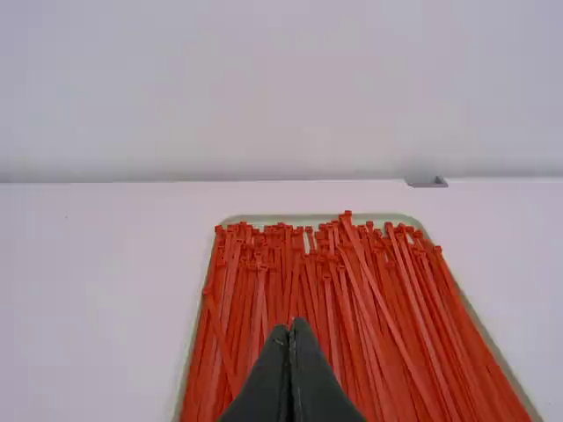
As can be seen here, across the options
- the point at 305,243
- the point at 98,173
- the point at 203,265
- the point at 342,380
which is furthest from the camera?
the point at 98,173

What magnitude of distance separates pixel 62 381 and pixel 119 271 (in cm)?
12.8

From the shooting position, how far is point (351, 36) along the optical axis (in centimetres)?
48.6

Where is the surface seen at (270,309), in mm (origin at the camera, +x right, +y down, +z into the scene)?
(-18, 90, 325)

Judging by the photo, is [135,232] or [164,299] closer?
[164,299]

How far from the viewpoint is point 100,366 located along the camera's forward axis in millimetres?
280

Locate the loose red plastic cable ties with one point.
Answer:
(351, 290)

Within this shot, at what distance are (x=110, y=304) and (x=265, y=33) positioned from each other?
1.304 feet

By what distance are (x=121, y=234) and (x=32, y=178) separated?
273 mm

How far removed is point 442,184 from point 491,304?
272 millimetres

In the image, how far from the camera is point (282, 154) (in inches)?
22.51

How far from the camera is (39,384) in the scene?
266 millimetres

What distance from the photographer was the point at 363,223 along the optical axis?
1.503 ft

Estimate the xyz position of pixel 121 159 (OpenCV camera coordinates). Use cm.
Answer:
(-27.6, -9.1, 56.5)

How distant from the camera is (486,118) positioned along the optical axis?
55.3cm

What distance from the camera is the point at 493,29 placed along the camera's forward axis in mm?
486

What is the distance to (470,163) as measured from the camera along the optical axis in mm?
593

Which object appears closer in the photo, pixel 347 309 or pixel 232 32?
pixel 347 309
